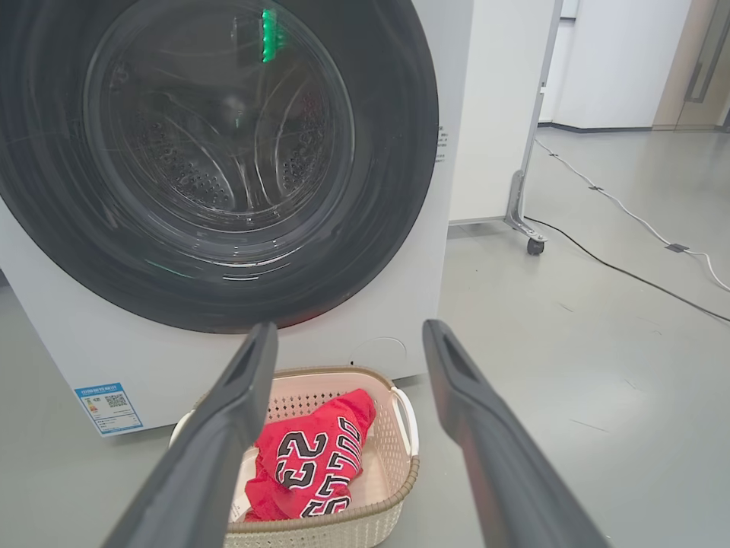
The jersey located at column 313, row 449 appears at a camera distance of 0.45 m.
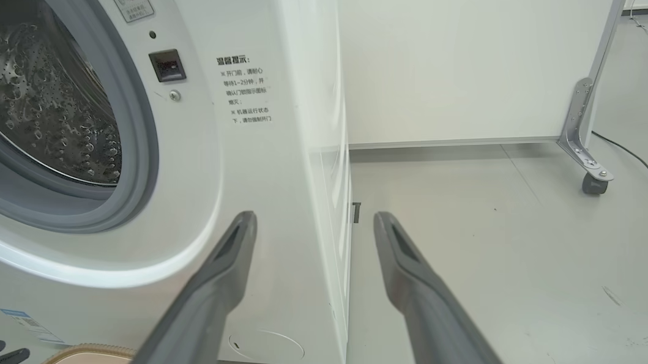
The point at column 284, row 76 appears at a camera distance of 0.20 m.
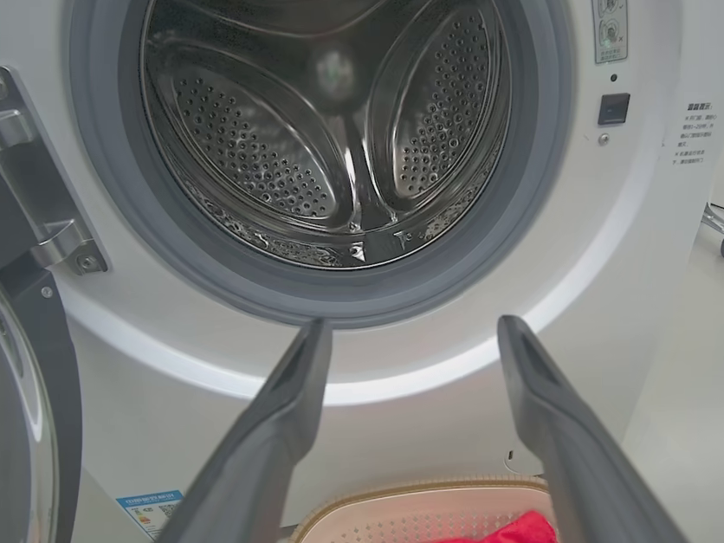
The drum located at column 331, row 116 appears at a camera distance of 0.64 m.
